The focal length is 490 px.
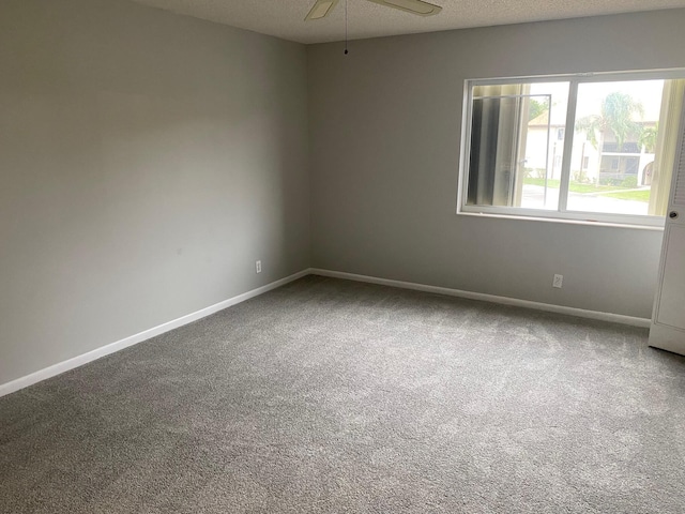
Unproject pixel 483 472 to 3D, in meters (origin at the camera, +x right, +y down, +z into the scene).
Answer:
(0.64, 0.97, 2.19)

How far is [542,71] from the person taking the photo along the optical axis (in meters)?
3.94

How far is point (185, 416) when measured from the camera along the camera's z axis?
2.64 metres

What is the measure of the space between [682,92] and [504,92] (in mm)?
1299

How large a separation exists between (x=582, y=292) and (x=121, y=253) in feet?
12.0

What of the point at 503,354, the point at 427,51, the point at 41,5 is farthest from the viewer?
the point at 427,51

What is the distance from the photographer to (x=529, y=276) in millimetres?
4305

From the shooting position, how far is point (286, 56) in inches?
185

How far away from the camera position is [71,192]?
305 centimetres

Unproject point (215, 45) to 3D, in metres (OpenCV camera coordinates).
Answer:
(-1.02, -1.71, 3.92)

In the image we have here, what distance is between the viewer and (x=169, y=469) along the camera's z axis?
221 cm

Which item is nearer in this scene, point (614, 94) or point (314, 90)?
point (614, 94)

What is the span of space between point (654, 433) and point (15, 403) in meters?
3.48

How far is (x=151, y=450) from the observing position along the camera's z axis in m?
2.35

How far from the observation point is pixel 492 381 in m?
3.02

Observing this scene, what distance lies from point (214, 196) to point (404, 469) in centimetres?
276

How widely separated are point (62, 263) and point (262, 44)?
2.59 m

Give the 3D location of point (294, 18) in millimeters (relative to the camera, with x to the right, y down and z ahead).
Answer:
(-367, -1833, 3736)

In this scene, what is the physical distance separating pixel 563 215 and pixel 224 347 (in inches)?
118

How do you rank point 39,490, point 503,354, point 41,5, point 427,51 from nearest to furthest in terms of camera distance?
point 39,490 < point 41,5 < point 503,354 < point 427,51

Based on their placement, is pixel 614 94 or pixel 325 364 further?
pixel 614 94

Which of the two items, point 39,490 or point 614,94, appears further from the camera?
point 614,94

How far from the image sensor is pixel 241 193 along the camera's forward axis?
14.4ft
